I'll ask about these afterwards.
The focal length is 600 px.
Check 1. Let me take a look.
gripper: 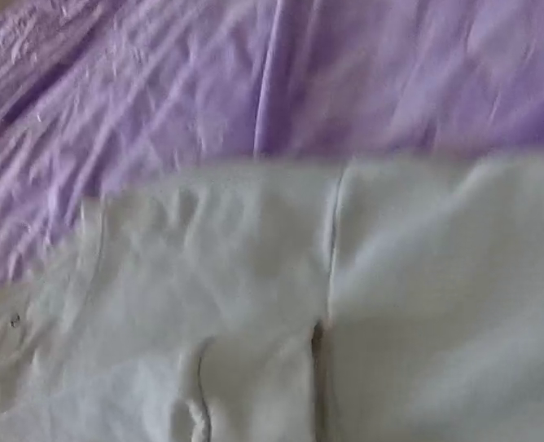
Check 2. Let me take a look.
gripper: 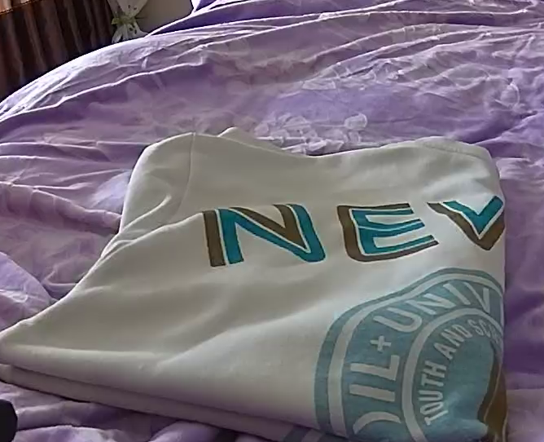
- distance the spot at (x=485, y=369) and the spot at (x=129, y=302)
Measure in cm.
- 17.7 centimeters.
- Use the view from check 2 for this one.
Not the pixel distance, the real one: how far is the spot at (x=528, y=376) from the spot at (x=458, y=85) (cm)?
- 41.9 centimeters.
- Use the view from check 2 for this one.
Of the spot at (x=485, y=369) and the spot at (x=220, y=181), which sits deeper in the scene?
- The spot at (x=220, y=181).
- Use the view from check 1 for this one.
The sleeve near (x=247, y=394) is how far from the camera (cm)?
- 24.8 centimeters.
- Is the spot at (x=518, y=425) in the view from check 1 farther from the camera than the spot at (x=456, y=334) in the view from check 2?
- No.
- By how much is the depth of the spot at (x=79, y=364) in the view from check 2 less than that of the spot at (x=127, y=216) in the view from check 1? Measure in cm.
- 9.8 centimeters.
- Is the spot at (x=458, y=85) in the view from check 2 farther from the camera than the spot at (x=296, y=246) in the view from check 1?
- Yes.
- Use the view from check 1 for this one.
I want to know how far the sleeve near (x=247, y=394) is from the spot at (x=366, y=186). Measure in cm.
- 10.9 centimeters.
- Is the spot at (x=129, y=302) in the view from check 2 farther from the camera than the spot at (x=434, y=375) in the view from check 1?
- Yes.
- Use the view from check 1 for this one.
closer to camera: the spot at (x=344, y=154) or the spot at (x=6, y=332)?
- The spot at (x=344, y=154).
